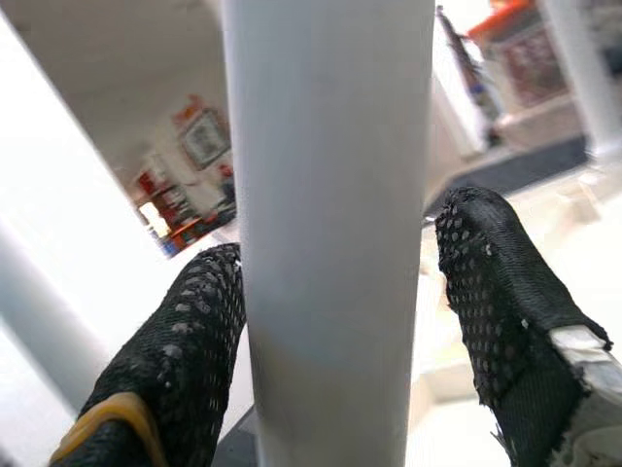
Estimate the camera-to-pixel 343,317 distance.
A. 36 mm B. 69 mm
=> B.
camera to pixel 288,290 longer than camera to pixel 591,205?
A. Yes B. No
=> B.
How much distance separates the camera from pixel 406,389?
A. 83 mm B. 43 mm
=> A.
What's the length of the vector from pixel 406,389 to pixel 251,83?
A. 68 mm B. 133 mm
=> A.
